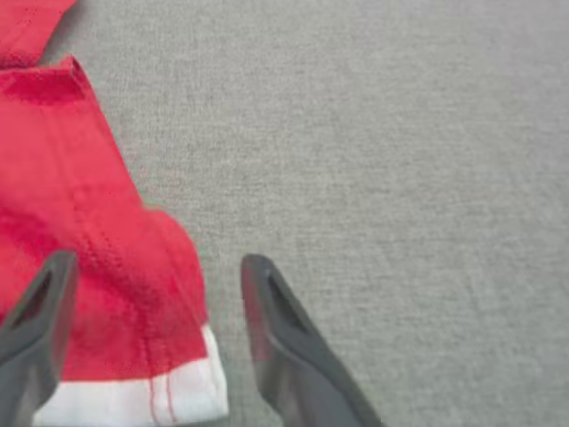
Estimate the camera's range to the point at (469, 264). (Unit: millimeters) around 157 mm
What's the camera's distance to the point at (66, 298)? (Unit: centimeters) around 8.7 cm
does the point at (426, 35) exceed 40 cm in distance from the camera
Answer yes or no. no
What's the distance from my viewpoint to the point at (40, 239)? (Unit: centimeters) around 12.5 cm
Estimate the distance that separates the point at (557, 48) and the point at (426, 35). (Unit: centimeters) around 5.9 cm
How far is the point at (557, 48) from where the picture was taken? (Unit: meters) around 0.251 m
